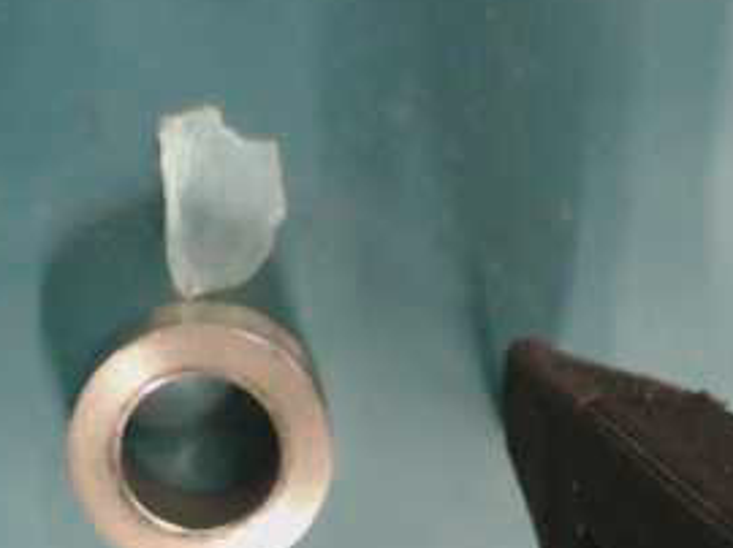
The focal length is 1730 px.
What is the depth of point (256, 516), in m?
0.16
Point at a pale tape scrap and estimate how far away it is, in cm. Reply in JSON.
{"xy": [218, 199], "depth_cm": 15.7}
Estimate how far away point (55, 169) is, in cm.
15.6
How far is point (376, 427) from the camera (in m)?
0.16
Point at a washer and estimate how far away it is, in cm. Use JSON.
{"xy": [202, 435], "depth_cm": 16.4}
